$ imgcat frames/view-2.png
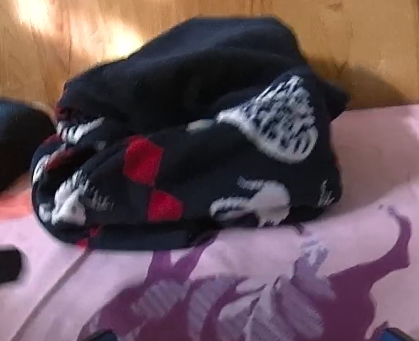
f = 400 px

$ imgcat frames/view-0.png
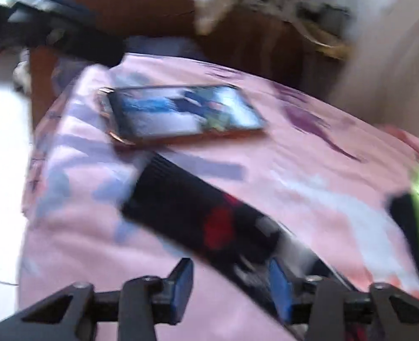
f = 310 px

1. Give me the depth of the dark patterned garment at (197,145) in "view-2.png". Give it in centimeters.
25.1
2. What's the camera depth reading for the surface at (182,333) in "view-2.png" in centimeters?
18.2
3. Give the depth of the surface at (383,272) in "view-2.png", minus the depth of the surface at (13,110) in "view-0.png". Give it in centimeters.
-105.4
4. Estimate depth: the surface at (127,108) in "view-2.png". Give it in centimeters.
29.4
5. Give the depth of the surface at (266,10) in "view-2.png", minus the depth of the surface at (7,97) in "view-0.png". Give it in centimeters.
-83.0
